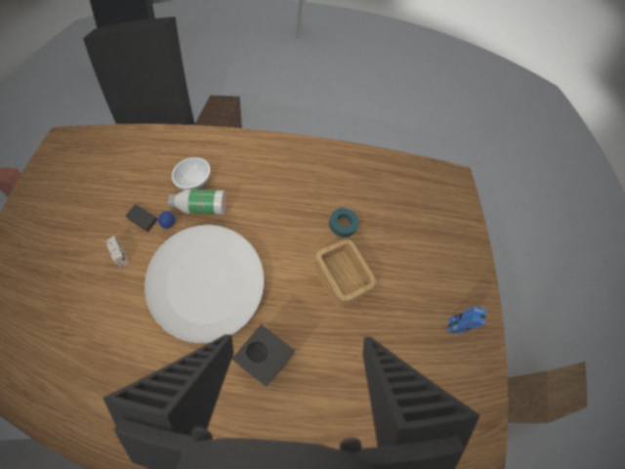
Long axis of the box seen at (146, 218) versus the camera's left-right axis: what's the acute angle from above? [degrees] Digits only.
26
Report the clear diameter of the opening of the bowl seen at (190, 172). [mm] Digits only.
81
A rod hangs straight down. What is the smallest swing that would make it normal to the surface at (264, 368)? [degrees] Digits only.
0
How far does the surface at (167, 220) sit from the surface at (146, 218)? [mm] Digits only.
62
